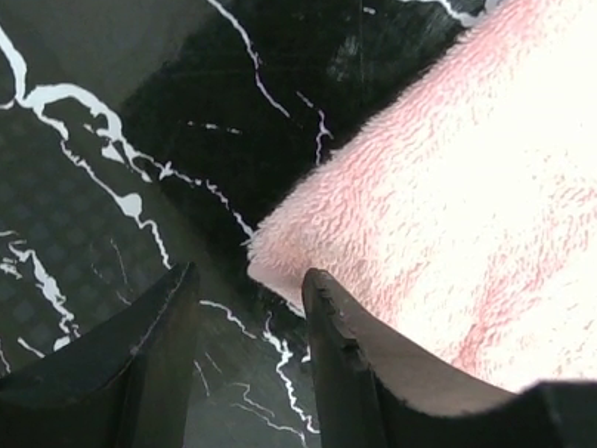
Measure the straight-line distance from point 442,380 to point 333,192. Report lengths in cm. Round it. Just the number.

8

Distance of point 478,374 from the lens? Report lengths in cm. Round it. Just the number.

15

Give me the range from the camera to point 525,154. Report lengths in cm. Round it. Just the number.

14

Need depth of point 392,237 from the camera. Report lengths in cm. Round it. Just the number.

15

Point 478,374 and point 59,55: distance? Report lengths in cm. Round it. Just the number.

14

Point 93,284 or point 442,380: which one is farther away from the camera?

point 93,284

Depth estimate for point 333,192, please. Report lengths in cm. Round it. Just the number.

15

What's the depth of point 59,55 in this frame? Report lengths in cm. Round it. Just the number.

15

